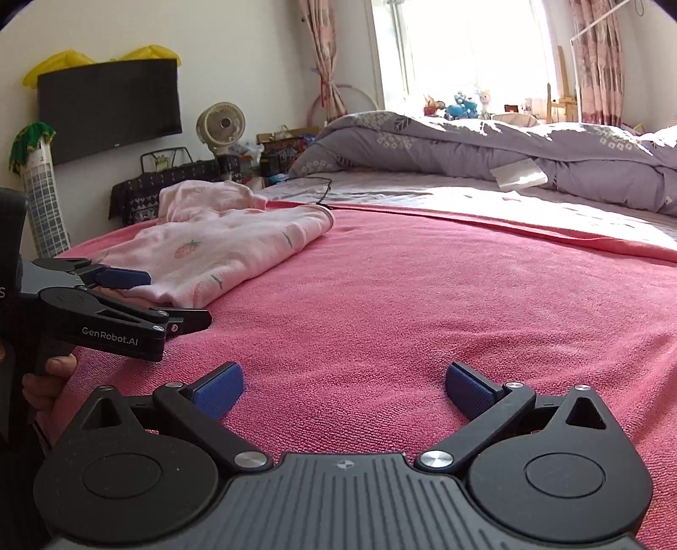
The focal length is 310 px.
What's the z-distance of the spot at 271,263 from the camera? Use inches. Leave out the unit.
11.4
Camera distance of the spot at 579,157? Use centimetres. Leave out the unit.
65.3
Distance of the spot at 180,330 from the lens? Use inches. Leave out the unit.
7.3
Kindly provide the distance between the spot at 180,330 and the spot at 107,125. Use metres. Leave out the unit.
1.683
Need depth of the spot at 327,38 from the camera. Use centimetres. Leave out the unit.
204.0
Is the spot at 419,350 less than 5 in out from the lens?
nope
